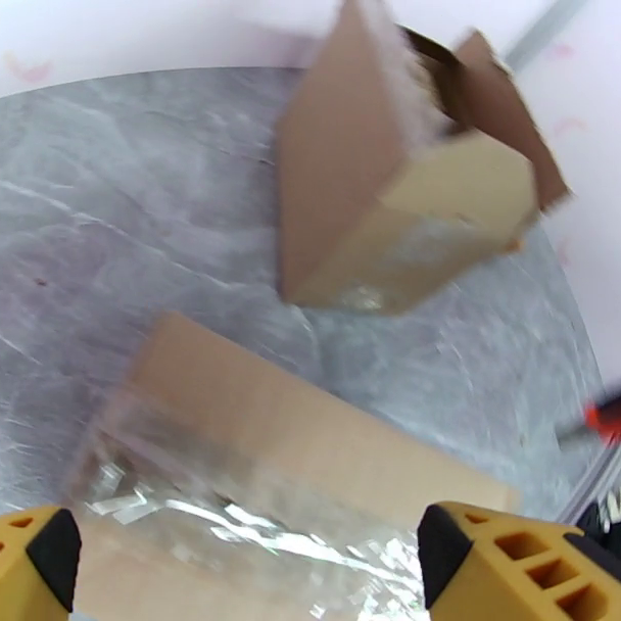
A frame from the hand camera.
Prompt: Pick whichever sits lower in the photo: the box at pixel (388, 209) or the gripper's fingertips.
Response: The gripper's fingertips.

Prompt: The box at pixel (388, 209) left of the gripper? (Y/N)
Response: N.

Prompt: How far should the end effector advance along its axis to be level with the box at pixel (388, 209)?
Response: 0.191 meters.

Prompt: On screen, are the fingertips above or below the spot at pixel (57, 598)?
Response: Above.

